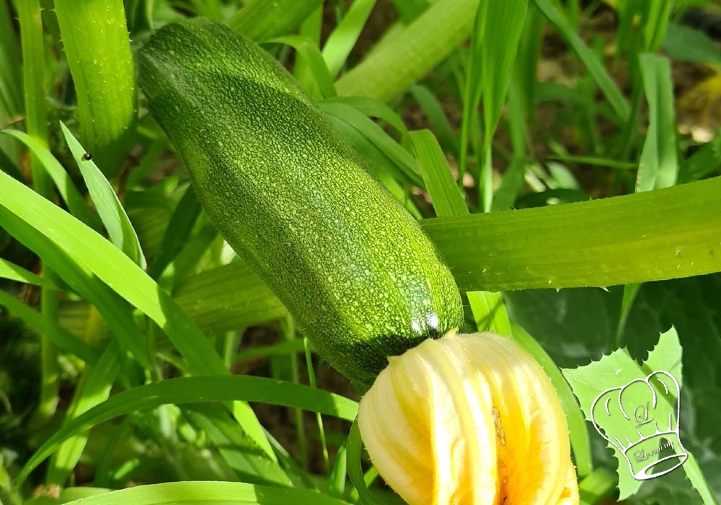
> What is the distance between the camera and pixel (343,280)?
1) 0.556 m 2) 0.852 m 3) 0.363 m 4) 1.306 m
3
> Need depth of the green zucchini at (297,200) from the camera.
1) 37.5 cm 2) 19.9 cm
1
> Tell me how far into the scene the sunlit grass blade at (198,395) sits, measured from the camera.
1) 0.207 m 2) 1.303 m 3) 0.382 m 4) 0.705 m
3
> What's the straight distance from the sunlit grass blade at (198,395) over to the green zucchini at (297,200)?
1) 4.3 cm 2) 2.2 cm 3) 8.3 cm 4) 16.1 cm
3
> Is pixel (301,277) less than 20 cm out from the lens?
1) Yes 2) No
2
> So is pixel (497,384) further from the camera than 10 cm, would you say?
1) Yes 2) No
1
